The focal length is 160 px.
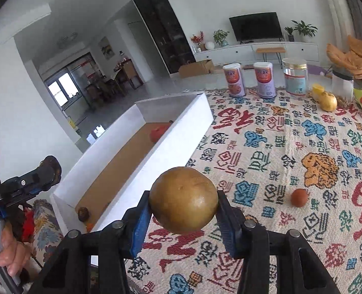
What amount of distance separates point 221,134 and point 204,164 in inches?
4.21

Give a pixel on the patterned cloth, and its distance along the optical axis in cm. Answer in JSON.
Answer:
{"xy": [307, 144], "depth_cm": 26.8}

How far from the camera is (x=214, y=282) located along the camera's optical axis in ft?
0.53

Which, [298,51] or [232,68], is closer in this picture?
[232,68]

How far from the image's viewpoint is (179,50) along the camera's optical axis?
9.406ft

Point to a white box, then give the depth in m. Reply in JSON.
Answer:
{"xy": [175, 130], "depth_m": 0.334}

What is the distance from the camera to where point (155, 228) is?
0.906 ft

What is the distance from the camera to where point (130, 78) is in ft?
12.84

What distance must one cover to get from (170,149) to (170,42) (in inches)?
132.16

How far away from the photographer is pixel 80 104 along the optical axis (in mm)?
4387

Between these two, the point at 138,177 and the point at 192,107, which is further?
the point at 192,107

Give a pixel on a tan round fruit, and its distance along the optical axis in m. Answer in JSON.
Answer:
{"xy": [183, 199], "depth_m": 0.093}

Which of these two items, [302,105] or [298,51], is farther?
[298,51]

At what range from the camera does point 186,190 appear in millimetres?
97

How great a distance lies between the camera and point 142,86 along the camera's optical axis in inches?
153.55

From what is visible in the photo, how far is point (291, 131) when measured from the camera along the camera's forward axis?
1.032ft

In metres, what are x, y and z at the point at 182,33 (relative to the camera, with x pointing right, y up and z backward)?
(0.018, 2.290, -2.525)

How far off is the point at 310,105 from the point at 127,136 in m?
0.66

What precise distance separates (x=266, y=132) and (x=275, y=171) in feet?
0.40

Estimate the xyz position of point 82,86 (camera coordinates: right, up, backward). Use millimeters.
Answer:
(-3420, 2147, -4392)

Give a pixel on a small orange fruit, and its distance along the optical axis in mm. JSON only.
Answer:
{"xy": [299, 197], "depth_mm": 185}
